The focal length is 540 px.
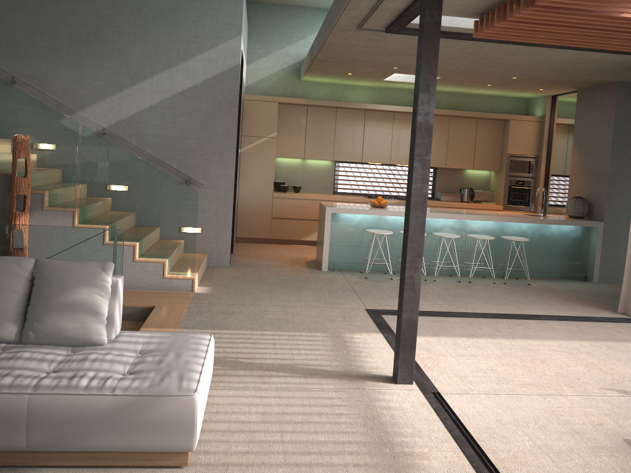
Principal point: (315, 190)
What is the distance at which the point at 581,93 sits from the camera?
8.75 metres

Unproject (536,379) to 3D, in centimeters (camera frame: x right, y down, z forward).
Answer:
(171, 146, 423)

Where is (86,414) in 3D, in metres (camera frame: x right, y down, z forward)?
(-1.09, 1.07, 2.60)

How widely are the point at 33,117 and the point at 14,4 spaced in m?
2.13

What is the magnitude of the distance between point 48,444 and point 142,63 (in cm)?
549

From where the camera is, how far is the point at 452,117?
9970 millimetres

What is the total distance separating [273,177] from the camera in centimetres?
948

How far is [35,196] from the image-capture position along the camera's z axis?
579 cm

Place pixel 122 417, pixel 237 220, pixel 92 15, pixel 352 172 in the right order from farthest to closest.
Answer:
pixel 352 172 > pixel 237 220 > pixel 92 15 > pixel 122 417

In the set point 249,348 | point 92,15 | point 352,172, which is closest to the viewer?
point 249,348

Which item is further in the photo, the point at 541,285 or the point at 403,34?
the point at 541,285

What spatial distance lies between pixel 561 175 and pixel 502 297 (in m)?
5.10

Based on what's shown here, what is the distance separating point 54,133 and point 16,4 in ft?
7.63

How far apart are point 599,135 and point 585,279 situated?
7.11ft

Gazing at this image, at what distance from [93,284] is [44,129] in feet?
10.7

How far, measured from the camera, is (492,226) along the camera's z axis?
800cm

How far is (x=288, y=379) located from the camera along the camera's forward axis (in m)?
3.88

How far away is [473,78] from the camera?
8.45 metres

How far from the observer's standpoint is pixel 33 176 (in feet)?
19.2

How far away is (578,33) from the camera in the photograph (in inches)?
179

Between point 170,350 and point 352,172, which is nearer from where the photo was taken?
point 170,350

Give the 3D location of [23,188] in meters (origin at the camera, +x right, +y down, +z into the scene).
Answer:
(-3.00, -0.03, 5.59)

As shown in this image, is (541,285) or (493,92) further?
(493,92)
